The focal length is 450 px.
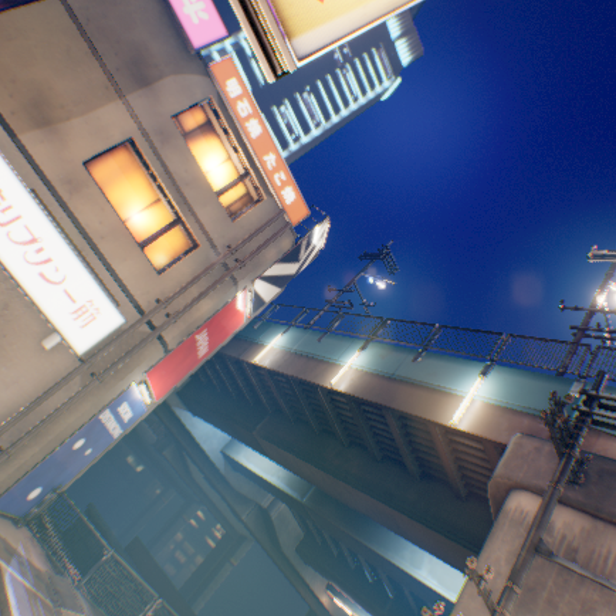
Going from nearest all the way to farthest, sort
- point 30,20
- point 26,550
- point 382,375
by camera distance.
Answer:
point 30,20 < point 26,550 < point 382,375

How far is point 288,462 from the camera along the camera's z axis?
70.8 ft

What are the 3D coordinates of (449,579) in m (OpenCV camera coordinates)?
(5.48, 10.48, 18.87)

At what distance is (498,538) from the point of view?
31.3ft

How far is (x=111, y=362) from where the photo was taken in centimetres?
1273

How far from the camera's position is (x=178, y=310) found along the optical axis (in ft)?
45.4

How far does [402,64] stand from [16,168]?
2462 inches

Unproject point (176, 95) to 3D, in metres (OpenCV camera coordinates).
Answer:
(-3.97, -6.41, 13.09)

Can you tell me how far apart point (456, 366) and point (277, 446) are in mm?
9825

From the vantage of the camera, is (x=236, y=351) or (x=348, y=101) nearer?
(x=236, y=351)

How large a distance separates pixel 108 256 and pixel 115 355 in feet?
9.09

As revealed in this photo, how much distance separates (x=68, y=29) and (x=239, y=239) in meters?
7.37

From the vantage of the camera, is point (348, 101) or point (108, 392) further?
point (348, 101)

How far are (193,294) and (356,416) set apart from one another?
7380mm

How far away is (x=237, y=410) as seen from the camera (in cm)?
2458

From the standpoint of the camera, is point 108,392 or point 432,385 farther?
point 432,385

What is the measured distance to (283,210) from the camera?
613 inches

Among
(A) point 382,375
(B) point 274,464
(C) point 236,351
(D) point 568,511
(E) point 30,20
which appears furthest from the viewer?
(B) point 274,464

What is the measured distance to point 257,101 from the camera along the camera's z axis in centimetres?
4674

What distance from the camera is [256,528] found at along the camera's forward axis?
35926 millimetres

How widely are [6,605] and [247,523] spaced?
28333 millimetres

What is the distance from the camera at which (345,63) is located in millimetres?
54294

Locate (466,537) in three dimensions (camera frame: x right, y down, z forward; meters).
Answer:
(4.67, 6.70, 14.20)
